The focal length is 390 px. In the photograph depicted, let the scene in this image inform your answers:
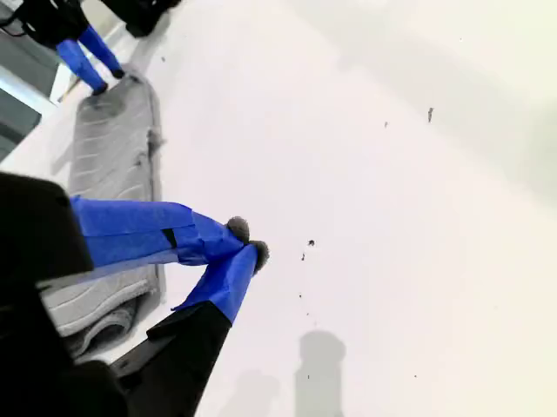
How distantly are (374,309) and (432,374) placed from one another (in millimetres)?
33

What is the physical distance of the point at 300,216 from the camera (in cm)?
20.8

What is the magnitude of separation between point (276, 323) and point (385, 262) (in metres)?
0.060

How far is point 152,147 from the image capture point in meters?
0.340

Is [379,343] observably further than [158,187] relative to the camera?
No

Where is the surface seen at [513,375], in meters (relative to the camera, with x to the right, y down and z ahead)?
(0.073, 0.052, 0.123)

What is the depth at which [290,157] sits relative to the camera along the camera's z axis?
231mm

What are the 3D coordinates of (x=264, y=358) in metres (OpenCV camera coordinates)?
(-0.008, 0.070, 0.183)

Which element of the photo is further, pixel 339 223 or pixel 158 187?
pixel 158 187

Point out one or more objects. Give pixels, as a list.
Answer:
- towel [112, 148]

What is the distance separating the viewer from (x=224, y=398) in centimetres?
18.4

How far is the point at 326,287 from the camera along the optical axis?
182 millimetres

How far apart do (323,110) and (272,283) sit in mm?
104

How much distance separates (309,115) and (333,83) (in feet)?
0.076

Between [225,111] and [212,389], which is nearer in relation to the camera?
[212,389]

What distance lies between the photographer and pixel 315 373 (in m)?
0.166

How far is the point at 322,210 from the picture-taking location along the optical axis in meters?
0.201

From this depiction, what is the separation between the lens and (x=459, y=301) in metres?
0.143
